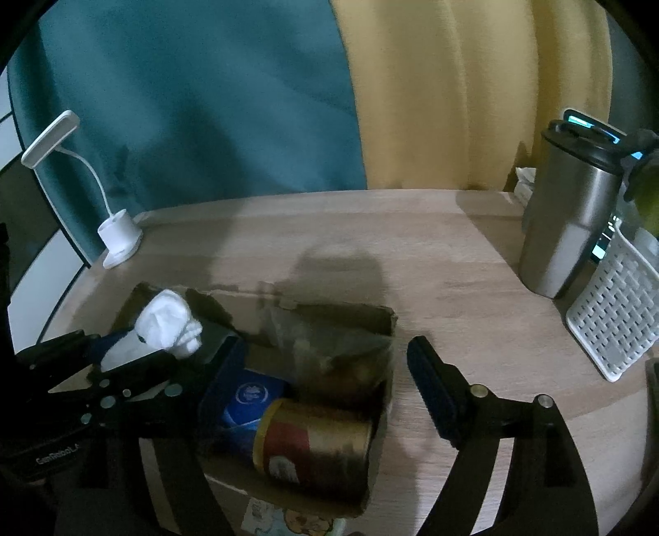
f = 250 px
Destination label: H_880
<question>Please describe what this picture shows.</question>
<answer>The picture shows black robotic grippers over a light wooden table with an open box of assorted items, a white lamp, a metallic container with a black lid and a white perforated basket, in front of teal and yellow curtains.</answer>
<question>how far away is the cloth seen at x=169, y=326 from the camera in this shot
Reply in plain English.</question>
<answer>In camera coordinates, the cloth seen at x=169, y=326 has a depth of 13.3 centimetres.</answer>
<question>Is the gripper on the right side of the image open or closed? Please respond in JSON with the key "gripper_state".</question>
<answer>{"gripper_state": "open"}</answer>
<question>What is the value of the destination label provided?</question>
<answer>The destination label is H_880.</answer>
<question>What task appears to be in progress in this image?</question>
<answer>A robot appears to be handling a crumpled white item at an open box of assorted goods.</answer>
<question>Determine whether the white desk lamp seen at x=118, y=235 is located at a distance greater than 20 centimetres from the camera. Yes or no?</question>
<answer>Yes.</answer>
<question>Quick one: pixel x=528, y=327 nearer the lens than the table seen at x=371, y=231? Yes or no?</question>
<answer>Yes.</answer>
